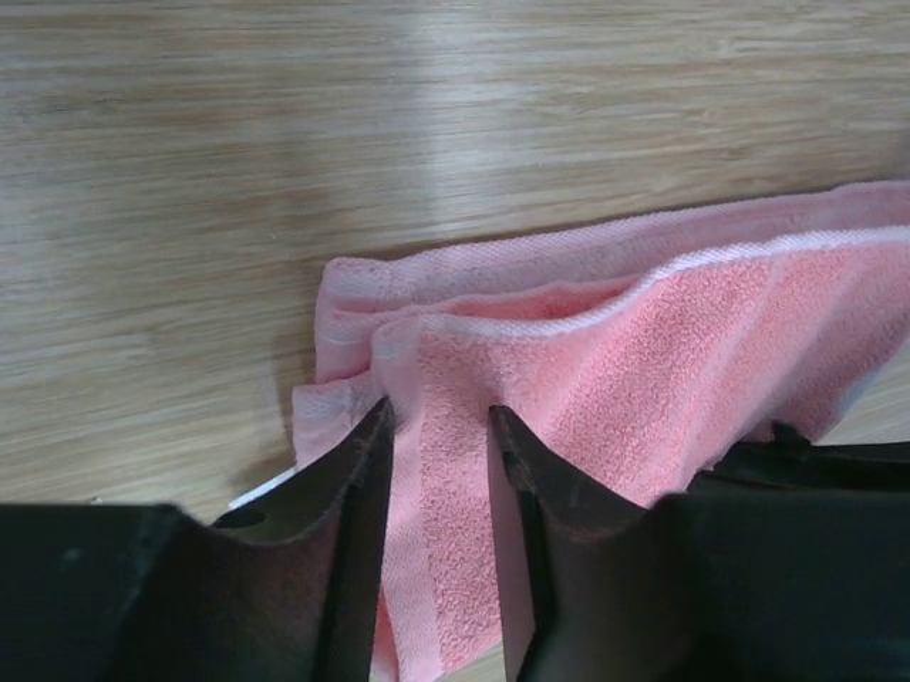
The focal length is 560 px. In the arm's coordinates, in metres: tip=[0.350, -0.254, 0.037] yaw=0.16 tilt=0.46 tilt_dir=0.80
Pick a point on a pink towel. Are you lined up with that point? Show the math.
Pink towel: at (677, 330)
Where the gripper would land: (441, 409)
Error right in the image ≈ 0.080 m
Error up in the image ≈ 0.005 m
Image right, in the arm's axes = (cos(yaw), sin(yaw)) = (cos(0.16), sin(0.16)) = (0.987, 0.159)
Image up, in the arm's axes = (-sin(yaw), cos(yaw)) = (-0.159, 0.987)
Move = error right · image right + error up · image up = 0.080 · (0.987, 0.159) + 0.005 · (-0.159, 0.987) = (0.078, 0.018) m
Goal = tip + move = (0.350, -0.254) + (0.078, 0.018) = (0.428, -0.236) m
Length of the move = √(0.078² + 0.018²) = 0.080 m
Lined up (within 0.02 m)? 0.080 ≥ 0.02, so no
